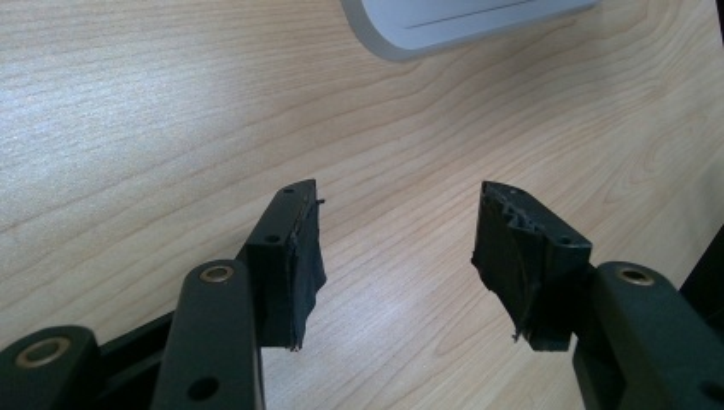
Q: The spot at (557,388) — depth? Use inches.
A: 9.1in
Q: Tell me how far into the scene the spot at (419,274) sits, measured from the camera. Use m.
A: 0.172m
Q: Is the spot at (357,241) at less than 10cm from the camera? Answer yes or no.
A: no
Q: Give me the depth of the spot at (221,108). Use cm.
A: 12.6cm
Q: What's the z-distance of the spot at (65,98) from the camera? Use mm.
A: 102mm
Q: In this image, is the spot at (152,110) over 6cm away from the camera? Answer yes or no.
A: yes
